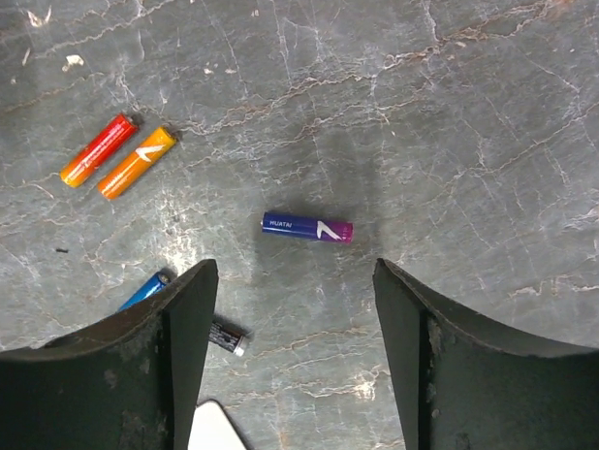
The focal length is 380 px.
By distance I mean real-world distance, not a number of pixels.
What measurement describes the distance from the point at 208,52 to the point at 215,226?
3.26 inches

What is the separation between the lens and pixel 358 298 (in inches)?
7.57

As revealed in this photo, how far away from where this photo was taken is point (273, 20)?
17.5cm

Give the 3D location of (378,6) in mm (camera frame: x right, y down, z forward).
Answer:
(37, -101, 174)

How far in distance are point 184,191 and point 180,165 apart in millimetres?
13

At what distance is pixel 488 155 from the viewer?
0.182 m

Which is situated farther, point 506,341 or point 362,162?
point 362,162

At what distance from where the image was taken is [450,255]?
18.9 cm

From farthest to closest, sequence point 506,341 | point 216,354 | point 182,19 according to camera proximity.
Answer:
point 216,354
point 182,19
point 506,341

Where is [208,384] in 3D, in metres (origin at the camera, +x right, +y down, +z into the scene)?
(-0.048, 0.084, 0.200)

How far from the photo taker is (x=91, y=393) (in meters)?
0.060

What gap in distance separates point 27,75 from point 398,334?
0.203 metres

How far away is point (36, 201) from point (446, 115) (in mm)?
206

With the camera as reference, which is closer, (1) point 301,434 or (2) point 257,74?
(2) point 257,74

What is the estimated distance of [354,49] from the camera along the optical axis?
17.6 centimetres

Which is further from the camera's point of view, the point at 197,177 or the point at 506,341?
the point at 197,177

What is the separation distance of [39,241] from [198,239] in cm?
8.2

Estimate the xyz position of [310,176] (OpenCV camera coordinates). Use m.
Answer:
(0.005, -0.023, 0.185)

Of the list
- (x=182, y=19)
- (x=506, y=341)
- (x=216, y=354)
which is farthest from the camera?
(x=216, y=354)

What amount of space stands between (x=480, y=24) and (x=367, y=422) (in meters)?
0.206

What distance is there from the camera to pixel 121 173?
176 millimetres

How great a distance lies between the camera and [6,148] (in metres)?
0.185

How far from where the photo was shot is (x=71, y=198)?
0.616 feet
